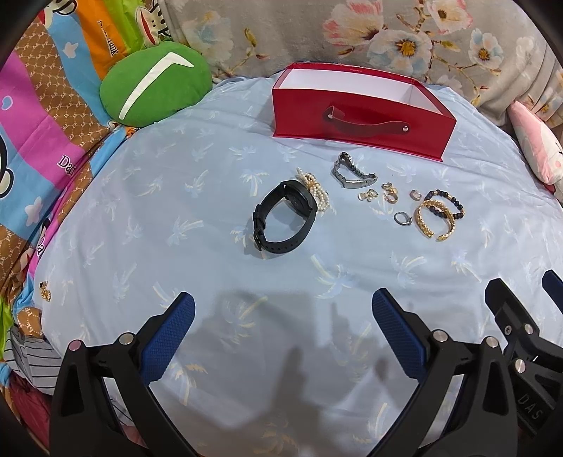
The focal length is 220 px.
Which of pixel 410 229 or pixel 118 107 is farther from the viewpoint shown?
pixel 118 107

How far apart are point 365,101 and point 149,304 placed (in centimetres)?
39.9

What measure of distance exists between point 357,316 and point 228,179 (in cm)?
24.4

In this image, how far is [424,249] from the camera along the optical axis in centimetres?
21.3

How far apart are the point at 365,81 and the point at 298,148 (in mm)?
315

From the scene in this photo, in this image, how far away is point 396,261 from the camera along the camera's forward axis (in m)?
0.21

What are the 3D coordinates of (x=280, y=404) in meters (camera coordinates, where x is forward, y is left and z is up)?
(0.137, 0.001, -0.148)

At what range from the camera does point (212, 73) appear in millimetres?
583

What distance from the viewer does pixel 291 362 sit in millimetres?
161

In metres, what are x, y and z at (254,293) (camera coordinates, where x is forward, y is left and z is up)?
(0.201, 0.026, -0.063)

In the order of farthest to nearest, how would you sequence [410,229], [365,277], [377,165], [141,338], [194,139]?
1. [194,139]
2. [377,165]
3. [410,229]
4. [365,277]
5. [141,338]

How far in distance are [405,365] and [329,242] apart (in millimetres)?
169

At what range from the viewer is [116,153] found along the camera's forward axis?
41.3cm

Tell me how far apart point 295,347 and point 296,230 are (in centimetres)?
12.5

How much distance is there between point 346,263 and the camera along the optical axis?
0.21 m

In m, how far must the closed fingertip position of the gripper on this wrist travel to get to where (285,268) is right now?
0.09

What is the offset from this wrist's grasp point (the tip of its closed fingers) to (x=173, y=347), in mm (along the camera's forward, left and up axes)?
(-52, 49, -20)

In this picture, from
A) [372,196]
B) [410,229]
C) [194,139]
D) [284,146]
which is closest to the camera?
[410,229]

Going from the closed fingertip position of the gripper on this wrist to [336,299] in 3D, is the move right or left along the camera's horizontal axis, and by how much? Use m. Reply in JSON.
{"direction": "right", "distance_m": 0.052}

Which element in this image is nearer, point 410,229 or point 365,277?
point 365,277

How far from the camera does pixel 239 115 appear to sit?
0.43m

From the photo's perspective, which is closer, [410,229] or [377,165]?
[410,229]

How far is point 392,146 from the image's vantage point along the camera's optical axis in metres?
0.33

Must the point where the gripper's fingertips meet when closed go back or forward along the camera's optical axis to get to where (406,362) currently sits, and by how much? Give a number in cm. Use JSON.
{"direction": "back", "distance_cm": 6.5}

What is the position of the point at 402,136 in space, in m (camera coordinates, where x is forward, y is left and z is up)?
(0.308, -0.208, 0.158)

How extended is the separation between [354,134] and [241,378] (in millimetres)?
346

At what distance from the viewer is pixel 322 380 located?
0.487ft
